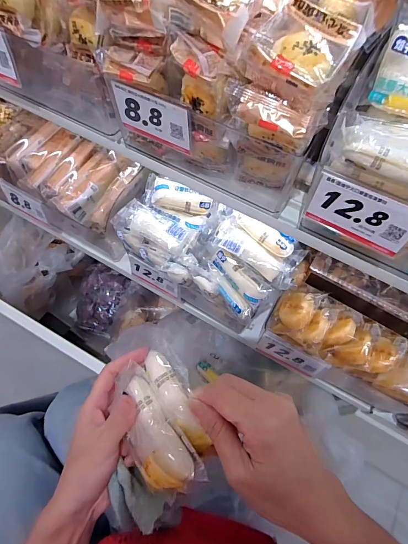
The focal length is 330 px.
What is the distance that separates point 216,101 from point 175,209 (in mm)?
225

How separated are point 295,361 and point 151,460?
0.931ft

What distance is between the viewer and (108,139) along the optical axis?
46.3cm

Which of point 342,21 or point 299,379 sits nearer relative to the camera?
point 342,21

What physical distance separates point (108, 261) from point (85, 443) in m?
0.41

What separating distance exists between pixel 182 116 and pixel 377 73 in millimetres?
203

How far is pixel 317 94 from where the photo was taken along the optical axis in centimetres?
28.4

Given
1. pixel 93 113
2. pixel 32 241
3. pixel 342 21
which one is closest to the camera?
pixel 342 21

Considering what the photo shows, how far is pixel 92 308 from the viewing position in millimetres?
889

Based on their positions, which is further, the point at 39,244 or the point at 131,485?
the point at 39,244

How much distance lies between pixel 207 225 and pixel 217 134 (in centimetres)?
17.1

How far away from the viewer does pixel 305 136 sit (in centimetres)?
28.1

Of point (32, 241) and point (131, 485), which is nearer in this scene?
point (131, 485)

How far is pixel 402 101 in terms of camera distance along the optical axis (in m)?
0.34

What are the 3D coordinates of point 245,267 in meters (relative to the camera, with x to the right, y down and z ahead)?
(0.056, -0.006, 0.455)

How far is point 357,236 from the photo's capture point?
1.103 ft

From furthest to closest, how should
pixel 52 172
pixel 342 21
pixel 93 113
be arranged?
pixel 52 172
pixel 93 113
pixel 342 21

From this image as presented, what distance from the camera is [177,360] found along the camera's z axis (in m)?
0.29

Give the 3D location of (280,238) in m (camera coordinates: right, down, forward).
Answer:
(0.103, -0.045, 0.449)

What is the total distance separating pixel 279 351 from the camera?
496 mm

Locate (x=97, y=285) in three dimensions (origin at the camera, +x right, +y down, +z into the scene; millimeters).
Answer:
(-287, 36, 895)

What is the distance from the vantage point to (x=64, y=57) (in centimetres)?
40.8

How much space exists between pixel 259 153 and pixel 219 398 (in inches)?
9.23
